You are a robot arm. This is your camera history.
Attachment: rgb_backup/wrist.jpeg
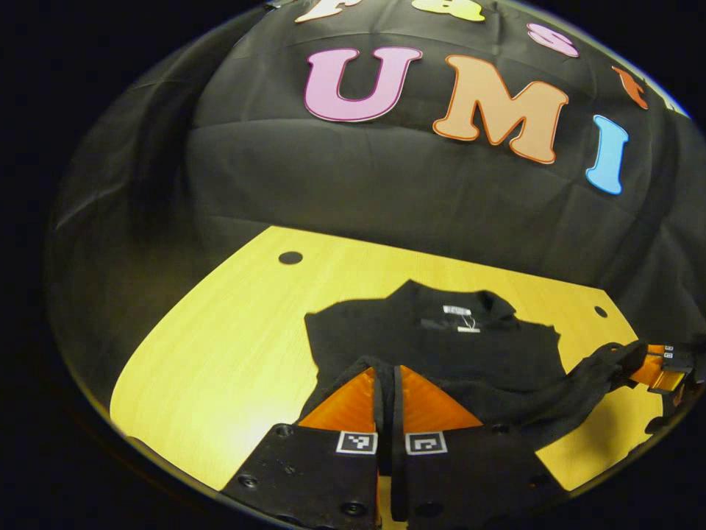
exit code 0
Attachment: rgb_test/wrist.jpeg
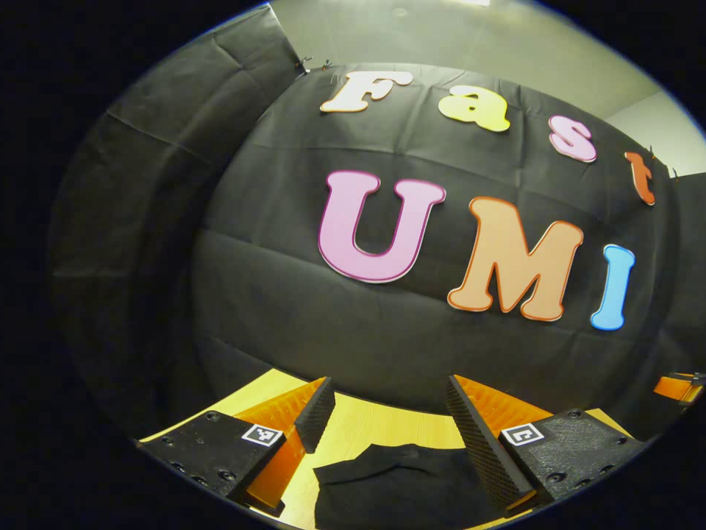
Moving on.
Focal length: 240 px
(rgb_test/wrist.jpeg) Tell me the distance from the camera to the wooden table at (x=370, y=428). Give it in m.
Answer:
0.361 m
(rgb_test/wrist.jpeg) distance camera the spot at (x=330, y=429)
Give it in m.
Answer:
0.345 m
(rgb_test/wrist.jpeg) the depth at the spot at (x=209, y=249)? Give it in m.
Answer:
0.649 m
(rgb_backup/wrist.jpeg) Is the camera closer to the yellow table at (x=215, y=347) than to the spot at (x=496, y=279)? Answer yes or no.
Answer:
yes
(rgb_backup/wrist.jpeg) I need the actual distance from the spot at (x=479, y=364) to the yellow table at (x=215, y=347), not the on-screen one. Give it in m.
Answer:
0.355 m
